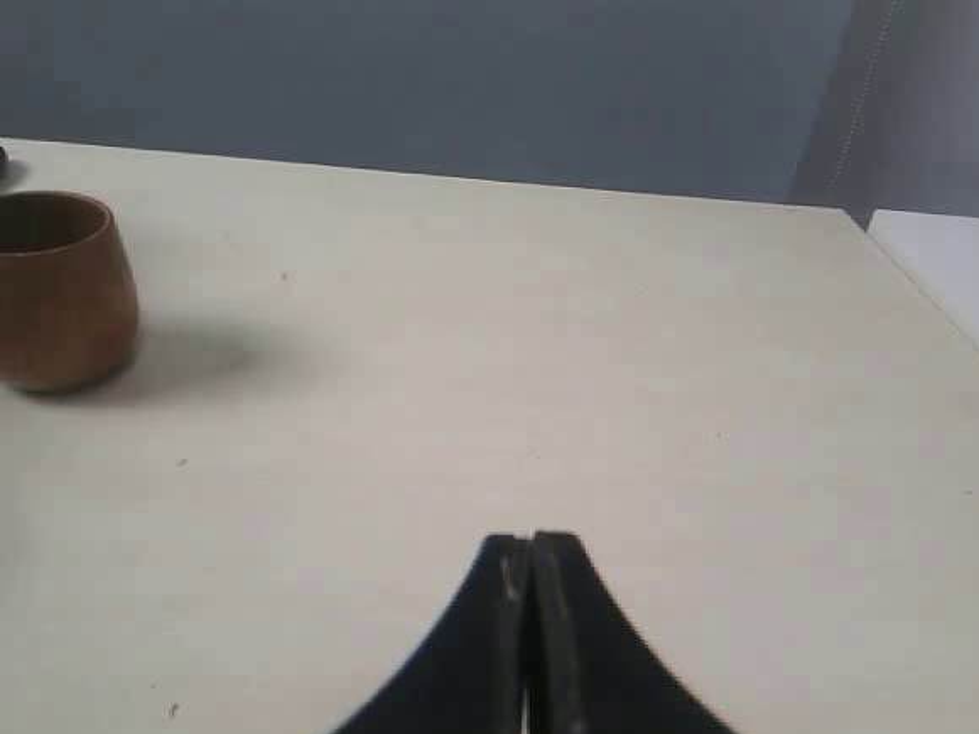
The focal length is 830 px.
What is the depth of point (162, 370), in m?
0.421
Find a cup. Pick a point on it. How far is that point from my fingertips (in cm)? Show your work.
Where the fingertips would meet: at (534, 592), depth ≈ 12.0 cm
Cup: at (70, 307), depth ≈ 36.3 cm
Forward = object depth − fingertip depth = 36.3 − 12.0 = 24.3 cm
Right of the fingertips ≈ -20.2 cm
Down from the fingertips ≈ -5.9 cm
Total distance = √(forward² + right² + down²) = √(24.3² + (-20.2)² + (-5.9)²) = 32.1 cm
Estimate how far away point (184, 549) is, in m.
0.330
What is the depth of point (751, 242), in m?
0.636
